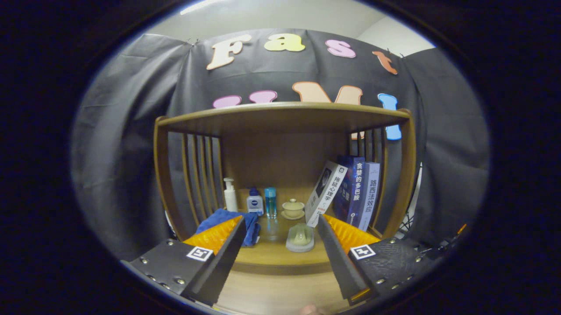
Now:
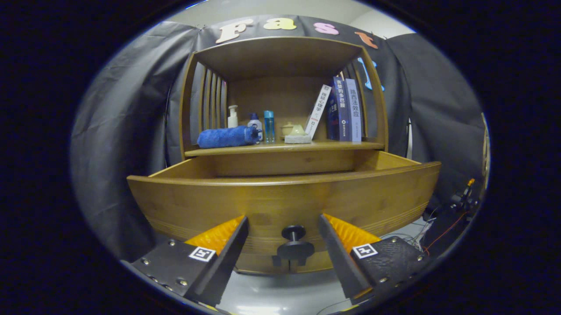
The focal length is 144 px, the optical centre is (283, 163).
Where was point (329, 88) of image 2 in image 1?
[345, 170]
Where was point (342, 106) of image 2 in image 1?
[356, 198]
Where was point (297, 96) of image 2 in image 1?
[304, 159]
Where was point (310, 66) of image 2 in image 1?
[323, 128]
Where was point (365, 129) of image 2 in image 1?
[374, 223]
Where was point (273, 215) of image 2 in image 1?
out of view
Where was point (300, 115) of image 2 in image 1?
[306, 185]
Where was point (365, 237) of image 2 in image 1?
on the gripper
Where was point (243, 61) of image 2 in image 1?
[232, 126]
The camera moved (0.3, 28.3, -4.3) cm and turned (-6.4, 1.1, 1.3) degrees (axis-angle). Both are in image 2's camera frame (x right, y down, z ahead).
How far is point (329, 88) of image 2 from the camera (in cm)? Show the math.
In image 1: (345, 170)
Lens distortion: too large to triangulate
Depth ~ 43.4 cm
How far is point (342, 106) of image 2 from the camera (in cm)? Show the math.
In image 1: (356, 198)
Lens distortion: too large to triangulate
Depth ~ 41.0 cm
